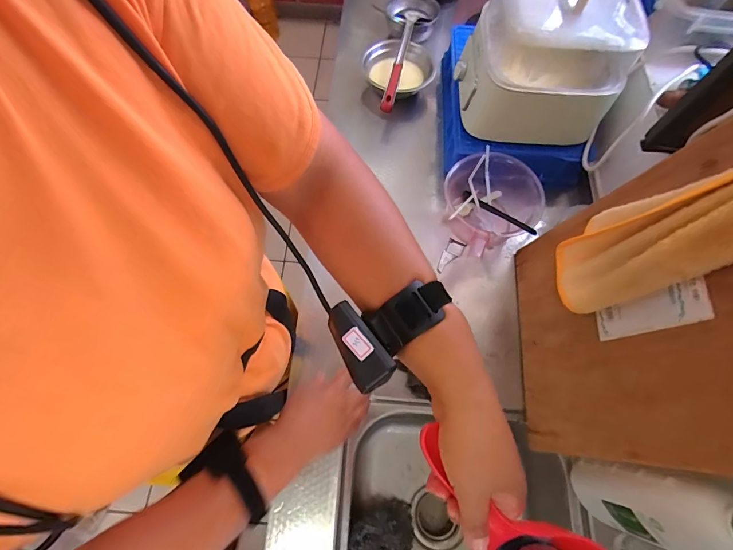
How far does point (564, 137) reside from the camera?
0.709m

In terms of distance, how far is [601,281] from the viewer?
451 mm

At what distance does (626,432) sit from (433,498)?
1.473 ft

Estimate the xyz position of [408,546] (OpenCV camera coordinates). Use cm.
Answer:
(7.4, 47.4, 62.9)

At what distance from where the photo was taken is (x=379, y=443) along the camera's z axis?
2.230ft

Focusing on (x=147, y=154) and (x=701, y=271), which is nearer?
(x=147, y=154)

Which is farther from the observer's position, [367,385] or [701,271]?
[701,271]

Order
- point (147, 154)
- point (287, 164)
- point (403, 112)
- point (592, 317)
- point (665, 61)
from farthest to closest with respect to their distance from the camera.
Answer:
point (403, 112), point (665, 61), point (592, 317), point (287, 164), point (147, 154)

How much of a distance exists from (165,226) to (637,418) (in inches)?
19.11

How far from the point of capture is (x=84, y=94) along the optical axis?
0.501 feet

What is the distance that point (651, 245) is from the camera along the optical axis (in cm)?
38.4

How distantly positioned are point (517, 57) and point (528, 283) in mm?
354

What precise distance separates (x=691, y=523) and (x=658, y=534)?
0.172 ft

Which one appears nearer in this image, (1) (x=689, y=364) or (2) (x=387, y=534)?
(1) (x=689, y=364)

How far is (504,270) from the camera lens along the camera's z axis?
667mm

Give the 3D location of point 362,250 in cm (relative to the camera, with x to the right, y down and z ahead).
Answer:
(-0.3, -2.0, 28.5)

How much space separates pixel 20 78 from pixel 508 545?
1.601ft

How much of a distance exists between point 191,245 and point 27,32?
11.3cm

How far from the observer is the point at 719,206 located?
329mm

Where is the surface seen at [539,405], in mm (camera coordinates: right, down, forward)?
(258, 195, 537)

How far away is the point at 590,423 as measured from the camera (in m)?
0.447

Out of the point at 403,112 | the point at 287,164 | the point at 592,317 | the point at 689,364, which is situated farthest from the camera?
the point at 403,112

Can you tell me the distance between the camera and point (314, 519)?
20.15 inches
